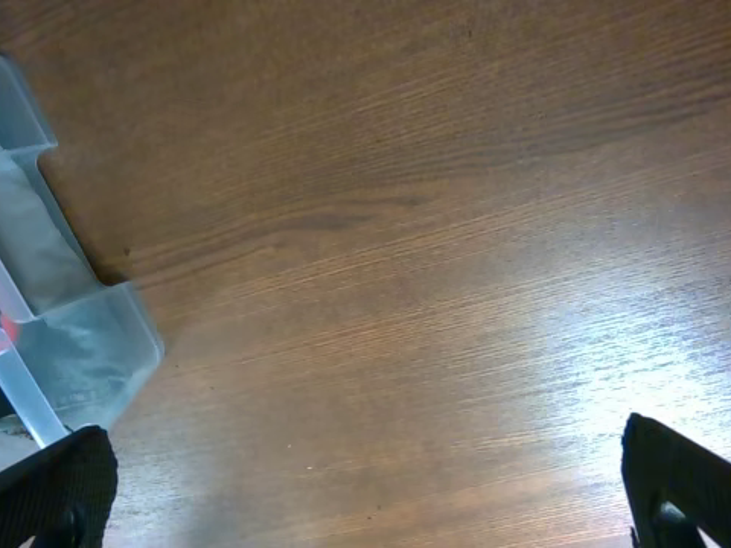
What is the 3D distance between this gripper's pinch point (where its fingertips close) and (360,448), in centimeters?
29.9

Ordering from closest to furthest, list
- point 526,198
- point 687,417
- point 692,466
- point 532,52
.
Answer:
point 692,466, point 532,52, point 526,198, point 687,417

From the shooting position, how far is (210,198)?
1.088 feet

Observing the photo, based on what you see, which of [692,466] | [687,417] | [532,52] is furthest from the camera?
[687,417]

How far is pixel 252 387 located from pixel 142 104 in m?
0.21

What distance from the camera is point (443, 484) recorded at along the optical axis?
380 millimetres

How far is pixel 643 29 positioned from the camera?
28.0cm

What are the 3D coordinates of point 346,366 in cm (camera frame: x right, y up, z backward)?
(-1.4, -6.7, -35.8)

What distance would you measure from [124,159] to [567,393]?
34.5 centimetres

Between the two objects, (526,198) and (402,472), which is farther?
(402,472)

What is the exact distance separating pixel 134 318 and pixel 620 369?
1.127ft

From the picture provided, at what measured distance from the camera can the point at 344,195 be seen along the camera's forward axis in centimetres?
32.3

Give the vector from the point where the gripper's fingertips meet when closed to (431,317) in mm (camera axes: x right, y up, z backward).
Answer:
(49, 5, -247)

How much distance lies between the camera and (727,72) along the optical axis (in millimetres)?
283

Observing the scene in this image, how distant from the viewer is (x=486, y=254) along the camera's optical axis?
32.6 cm

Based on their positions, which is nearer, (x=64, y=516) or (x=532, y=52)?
(x=64, y=516)

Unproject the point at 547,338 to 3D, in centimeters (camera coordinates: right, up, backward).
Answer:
(12.3, -4.4, -33.8)

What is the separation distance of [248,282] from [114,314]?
0.321 ft

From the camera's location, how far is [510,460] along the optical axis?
36.8 centimetres

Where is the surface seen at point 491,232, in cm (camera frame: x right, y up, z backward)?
(8.0, 2.7, -32.1)

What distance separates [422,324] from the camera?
34.4 cm

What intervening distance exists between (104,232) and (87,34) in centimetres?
13.0

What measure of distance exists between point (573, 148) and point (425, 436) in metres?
0.22

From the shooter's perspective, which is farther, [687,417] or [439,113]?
[687,417]

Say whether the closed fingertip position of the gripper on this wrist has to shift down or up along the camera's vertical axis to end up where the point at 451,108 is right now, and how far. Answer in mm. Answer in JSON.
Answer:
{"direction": "up", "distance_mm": 135}

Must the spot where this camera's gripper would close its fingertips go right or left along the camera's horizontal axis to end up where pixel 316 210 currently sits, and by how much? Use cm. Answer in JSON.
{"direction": "left", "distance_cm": 2.9}

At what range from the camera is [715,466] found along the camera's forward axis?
74 millimetres
